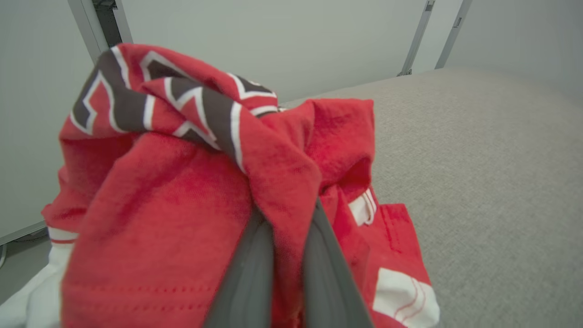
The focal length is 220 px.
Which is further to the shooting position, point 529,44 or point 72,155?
point 529,44

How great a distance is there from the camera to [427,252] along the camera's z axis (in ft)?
0.540

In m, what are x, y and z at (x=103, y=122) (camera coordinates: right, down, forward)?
(-0.070, -0.015, 0.081)

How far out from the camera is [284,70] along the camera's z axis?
66.2cm

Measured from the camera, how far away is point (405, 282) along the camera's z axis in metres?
0.114

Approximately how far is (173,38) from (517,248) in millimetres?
606

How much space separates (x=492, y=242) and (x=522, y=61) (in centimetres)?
86.5

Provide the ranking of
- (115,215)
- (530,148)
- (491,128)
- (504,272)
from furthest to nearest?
(491,128) → (530,148) → (504,272) → (115,215)

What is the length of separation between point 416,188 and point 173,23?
1.709ft

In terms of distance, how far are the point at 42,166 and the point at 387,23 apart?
1.076 m

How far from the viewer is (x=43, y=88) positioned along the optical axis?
36.9cm

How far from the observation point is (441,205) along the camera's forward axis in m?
0.199

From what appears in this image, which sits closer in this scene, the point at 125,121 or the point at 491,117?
the point at 125,121

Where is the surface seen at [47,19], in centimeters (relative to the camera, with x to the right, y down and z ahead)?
(-38.7, -22.9, 32.7)

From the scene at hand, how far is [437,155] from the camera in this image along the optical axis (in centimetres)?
25.7

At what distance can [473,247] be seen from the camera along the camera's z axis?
0.556 feet

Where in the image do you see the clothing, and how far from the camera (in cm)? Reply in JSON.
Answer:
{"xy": [181, 182], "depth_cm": 8.5}

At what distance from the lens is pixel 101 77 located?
8.2 centimetres
